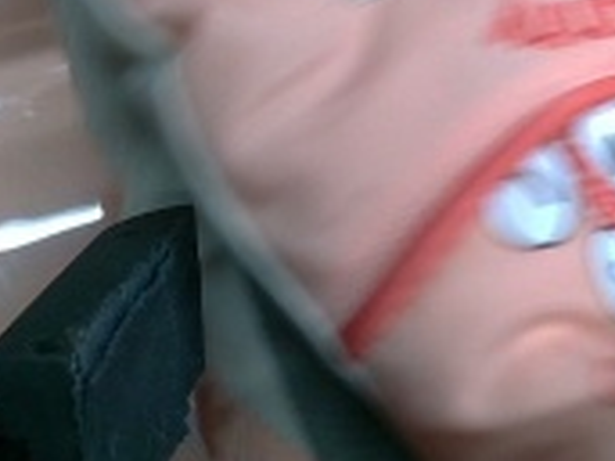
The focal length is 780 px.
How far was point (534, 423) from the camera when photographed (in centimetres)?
8.3

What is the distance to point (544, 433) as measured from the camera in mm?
83

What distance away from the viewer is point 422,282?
8.6cm

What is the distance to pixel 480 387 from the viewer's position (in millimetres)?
84

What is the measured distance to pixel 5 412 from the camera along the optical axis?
6.7 centimetres

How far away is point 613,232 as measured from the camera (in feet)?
0.287

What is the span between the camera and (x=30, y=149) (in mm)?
200

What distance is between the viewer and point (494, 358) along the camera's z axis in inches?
3.30
